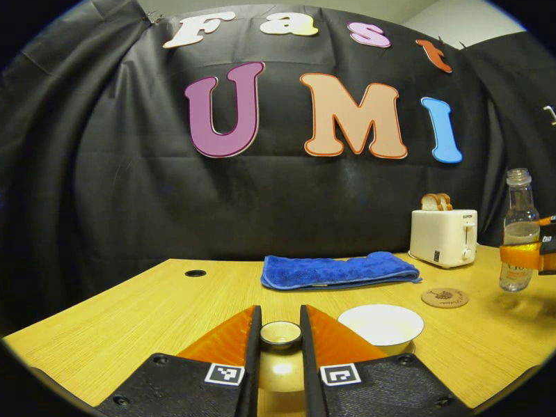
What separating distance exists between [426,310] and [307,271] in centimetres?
24.2

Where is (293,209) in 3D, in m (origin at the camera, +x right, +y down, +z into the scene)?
(0.043, 0.002, 0.622)

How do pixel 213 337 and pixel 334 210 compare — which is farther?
pixel 334 210

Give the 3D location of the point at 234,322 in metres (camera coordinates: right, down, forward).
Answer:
(-0.028, 0.080, 0.120)

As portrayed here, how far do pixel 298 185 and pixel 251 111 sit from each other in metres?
0.283

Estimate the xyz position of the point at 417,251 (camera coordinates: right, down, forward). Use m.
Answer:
(0.407, 0.142, 0.550)

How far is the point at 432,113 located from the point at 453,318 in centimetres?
76.3

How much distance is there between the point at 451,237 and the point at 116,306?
0.706 meters

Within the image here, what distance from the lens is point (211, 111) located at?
0.595 metres

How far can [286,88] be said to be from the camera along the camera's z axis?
60.6cm

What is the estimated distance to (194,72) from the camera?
60.6cm

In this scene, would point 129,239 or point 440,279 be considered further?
point 129,239

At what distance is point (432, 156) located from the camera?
0.603 m

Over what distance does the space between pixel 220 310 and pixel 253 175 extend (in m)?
0.427

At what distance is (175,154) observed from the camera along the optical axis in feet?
2.002

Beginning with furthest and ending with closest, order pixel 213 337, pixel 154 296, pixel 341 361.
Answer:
pixel 154 296, pixel 213 337, pixel 341 361

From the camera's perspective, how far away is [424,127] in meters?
0.604

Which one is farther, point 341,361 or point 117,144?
point 117,144

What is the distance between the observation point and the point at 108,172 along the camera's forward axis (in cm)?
54.0

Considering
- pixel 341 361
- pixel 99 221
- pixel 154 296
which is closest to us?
pixel 341 361

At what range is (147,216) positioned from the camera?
60.6 centimetres

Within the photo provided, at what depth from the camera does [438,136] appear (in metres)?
0.600

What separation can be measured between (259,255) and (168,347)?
17.81 inches
